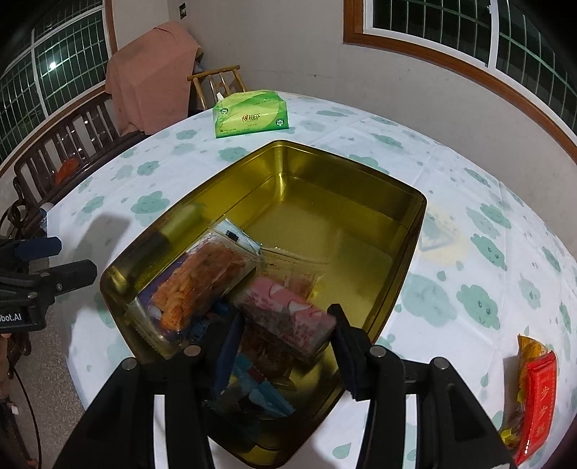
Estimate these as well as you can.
Work out how far point x=290, y=382 is from the camera's viewpoint.
(a) 23.9 cm
(b) 12.7 cm
b

the depth at point x=401, y=97?
(a) 30.8 cm
(b) 125.0 cm
(c) 78.3 cm
(d) 49.1 cm
c

Is point x=302, y=338 more than 20 cm from where the picture was taken?
(a) Yes
(b) No
b

How much is the distance from point x=290, y=382 to point x=401, y=97?
(a) 120.7 cm
(b) 259.7 cm
(c) 1200.9 cm
(d) 558.4 cm
a

Is point x=415, y=206 further back in the scene than point x=234, y=279?
(a) Yes
(b) No
a

